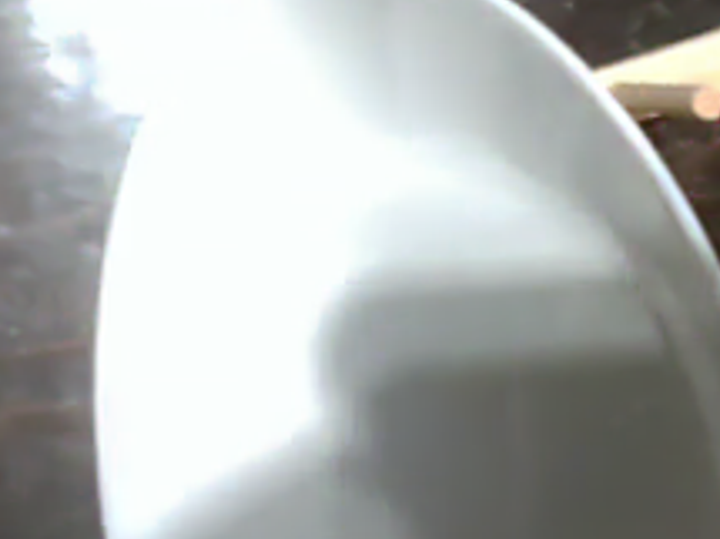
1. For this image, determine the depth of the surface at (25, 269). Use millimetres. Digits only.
480
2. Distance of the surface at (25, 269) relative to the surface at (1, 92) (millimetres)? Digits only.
54
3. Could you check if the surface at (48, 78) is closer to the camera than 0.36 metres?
Nope
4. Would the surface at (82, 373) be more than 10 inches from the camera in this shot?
Yep
